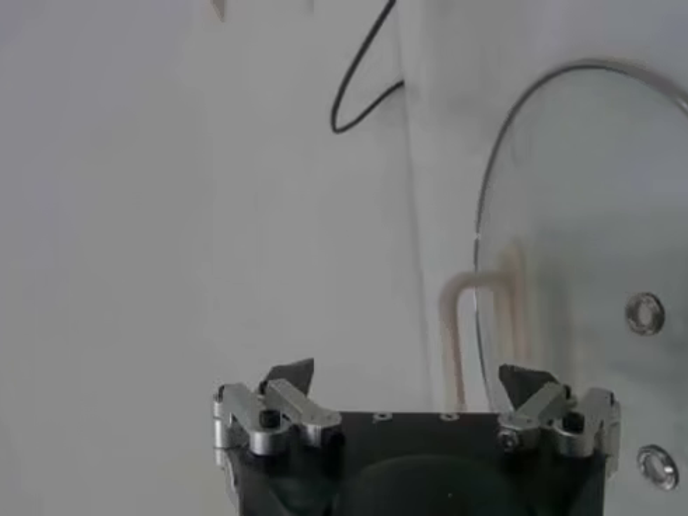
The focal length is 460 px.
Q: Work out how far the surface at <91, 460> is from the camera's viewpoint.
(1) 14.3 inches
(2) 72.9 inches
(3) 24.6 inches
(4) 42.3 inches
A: (3)
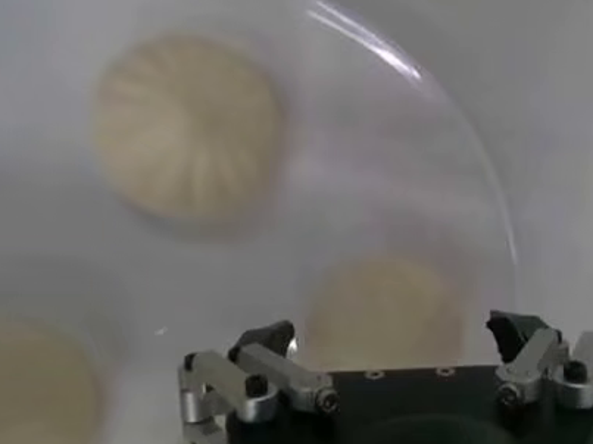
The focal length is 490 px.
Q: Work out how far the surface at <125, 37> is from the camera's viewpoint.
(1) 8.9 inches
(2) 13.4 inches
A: (1)
